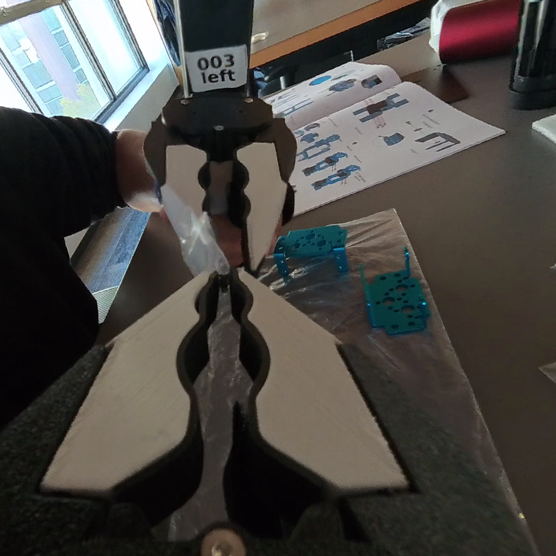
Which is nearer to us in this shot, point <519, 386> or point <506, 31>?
Point <519, 386>

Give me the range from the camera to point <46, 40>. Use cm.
Approximately 286.1 cm

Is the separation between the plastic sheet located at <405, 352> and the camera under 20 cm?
No

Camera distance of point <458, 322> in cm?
Approximately 25.4 cm

